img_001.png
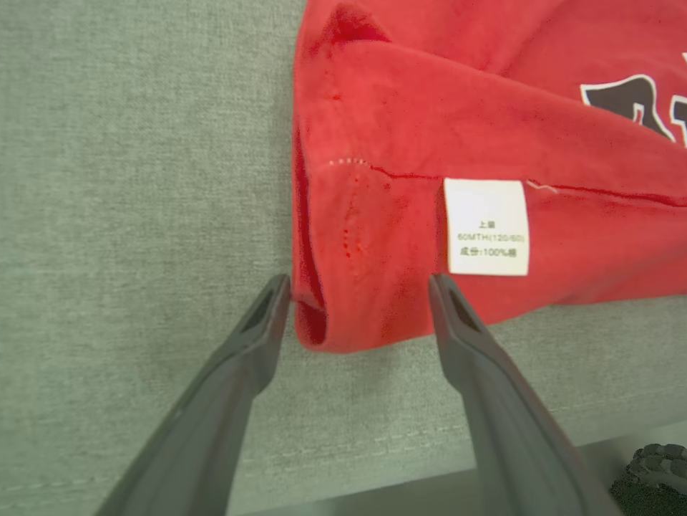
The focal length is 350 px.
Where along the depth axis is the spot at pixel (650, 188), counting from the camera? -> Approximately 13.0 centimetres.
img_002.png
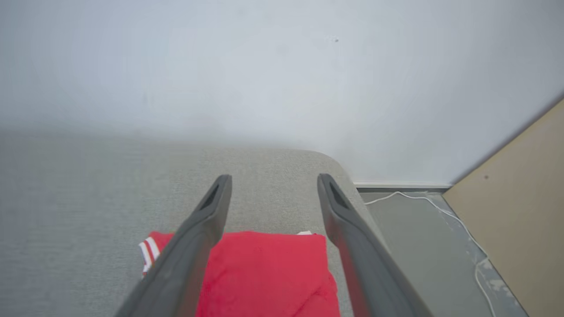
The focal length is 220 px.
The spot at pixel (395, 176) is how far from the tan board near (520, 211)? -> 44.3 centimetres or so.
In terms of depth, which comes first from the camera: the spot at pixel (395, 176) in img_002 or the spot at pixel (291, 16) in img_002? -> The spot at pixel (291, 16) in img_002.
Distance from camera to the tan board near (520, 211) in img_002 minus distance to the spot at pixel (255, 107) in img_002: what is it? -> Around 21.6 centimetres, I think.
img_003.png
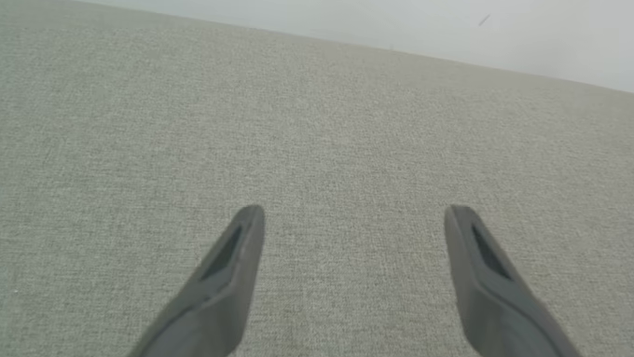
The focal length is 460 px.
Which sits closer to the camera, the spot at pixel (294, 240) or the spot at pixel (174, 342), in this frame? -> It looks like the spot at pixel (174, 342) is nearer.
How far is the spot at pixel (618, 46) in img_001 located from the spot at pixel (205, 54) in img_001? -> Roughly 17.5 centimetres.
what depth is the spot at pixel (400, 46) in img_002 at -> Approximately 48.7 centimetres.
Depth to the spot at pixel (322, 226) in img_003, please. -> Looks like 24.9 centimetres.
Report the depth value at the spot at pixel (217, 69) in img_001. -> The depth is 11.4 centimetres.
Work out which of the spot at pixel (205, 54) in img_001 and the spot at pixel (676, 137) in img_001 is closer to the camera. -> It looks like the spot at pixel (205, 54) in img_001 is nearer.
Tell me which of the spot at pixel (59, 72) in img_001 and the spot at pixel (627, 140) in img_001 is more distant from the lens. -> The spot at pixel (627, 140) in img_001, it's more distant.
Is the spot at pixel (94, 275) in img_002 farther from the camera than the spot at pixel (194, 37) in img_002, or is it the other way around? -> The spot at pixel (194, 37) in img_002 is more distant.
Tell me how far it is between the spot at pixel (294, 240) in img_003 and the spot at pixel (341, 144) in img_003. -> Approximately 8.7 centimetres.
